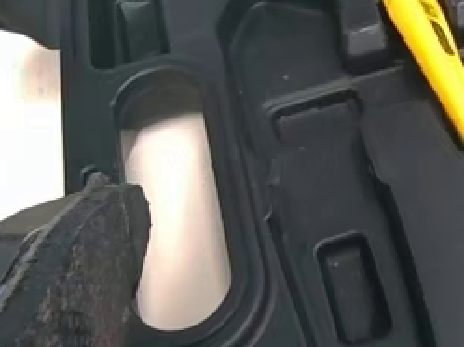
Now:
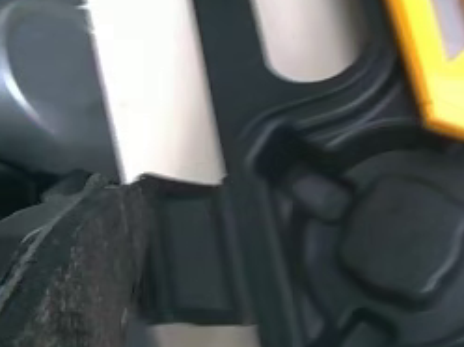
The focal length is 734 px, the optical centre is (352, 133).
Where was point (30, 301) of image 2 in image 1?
on the gripper
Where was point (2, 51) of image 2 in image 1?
out of view
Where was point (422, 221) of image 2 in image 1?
out of view
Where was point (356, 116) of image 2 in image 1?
out of view
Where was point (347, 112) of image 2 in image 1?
out of view
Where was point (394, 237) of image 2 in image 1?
out of view
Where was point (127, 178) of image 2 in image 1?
out of view
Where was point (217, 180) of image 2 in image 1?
out of view
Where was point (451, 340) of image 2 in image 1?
out of view
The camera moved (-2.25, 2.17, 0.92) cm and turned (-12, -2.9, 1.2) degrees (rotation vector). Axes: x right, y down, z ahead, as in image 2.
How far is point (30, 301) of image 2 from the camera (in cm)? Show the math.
Match in image 1: it moves with the camera, so can't triangulate
Depth ~ 6.5 cm
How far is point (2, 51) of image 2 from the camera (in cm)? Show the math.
Match in image 1: out of view, so can't triangulate
Depth ~ 37.2 cm
